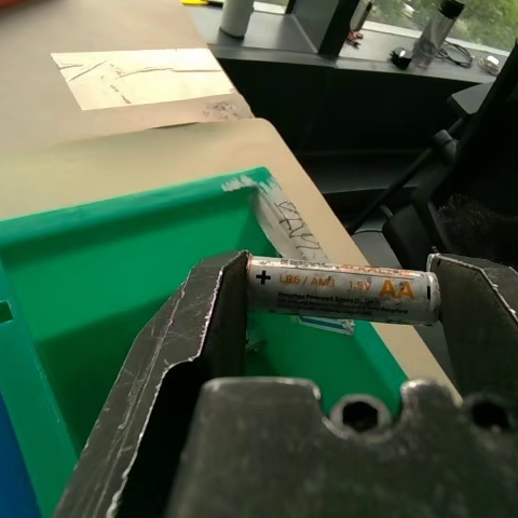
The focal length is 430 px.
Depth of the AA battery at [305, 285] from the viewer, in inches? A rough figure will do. 4 inches
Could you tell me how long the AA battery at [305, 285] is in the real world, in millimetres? 45 millimetres
